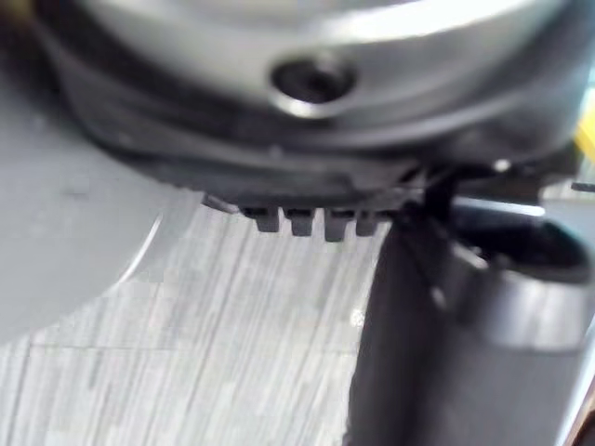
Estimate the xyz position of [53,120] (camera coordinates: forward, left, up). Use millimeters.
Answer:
(67, 63, 29)

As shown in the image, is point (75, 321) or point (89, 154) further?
point (75, 321)

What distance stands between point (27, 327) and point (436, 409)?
0.15 m

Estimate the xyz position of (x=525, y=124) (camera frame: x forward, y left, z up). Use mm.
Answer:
(40, -32, 17)

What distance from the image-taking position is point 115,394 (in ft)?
2.53

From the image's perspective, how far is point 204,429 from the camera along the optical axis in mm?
876

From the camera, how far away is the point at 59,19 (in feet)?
0.12

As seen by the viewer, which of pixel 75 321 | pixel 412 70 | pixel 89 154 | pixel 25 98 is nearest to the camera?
pixel 412 70

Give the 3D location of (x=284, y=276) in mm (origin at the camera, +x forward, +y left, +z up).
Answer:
(818, 76, -113)

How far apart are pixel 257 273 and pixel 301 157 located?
0.77 meters

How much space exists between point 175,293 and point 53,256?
71.8 cm

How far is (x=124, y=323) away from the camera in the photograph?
727 mm

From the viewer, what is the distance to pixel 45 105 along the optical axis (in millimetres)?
64

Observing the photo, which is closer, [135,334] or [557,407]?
[557,407]

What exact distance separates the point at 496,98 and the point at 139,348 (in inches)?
36.45

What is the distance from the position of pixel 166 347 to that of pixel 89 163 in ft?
2.75

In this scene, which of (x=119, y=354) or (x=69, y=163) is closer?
(x=69, y=163)

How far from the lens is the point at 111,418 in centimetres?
78.6

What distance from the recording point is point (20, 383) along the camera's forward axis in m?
0.69

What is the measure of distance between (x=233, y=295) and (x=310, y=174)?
2.596 ft

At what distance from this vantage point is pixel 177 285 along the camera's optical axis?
29.06 inches

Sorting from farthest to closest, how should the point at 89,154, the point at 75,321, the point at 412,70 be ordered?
1. the point at 75,321
2. the point at 89,154
3. the point at 412,70

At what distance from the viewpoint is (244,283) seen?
31.16 inches
